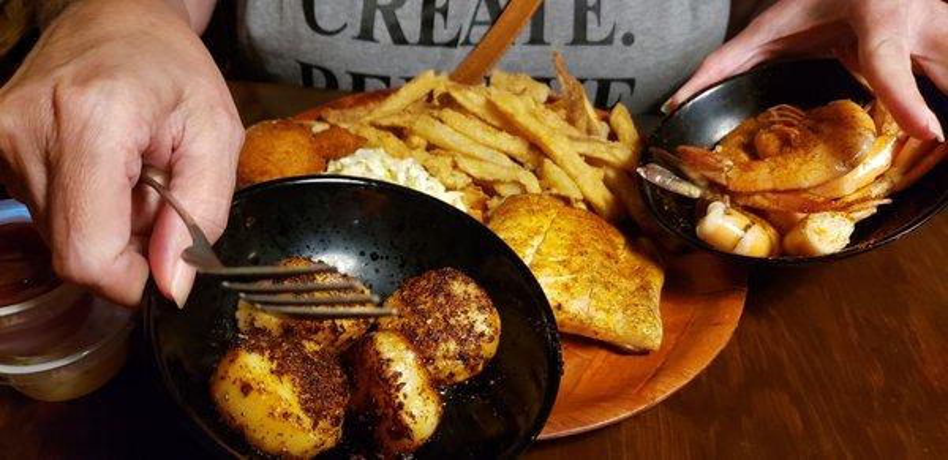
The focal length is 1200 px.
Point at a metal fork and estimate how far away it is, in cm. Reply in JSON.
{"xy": [272, 293], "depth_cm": 45.5}
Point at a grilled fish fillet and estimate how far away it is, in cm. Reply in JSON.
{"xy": [585, 271], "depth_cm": 55.9}
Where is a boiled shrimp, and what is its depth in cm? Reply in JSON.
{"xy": [792, 149], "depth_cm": 59.2}
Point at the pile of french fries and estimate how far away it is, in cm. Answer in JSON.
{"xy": [509, 139], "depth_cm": 62.1}
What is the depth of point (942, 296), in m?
0.589
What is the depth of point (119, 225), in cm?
43.0
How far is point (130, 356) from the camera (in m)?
0.517
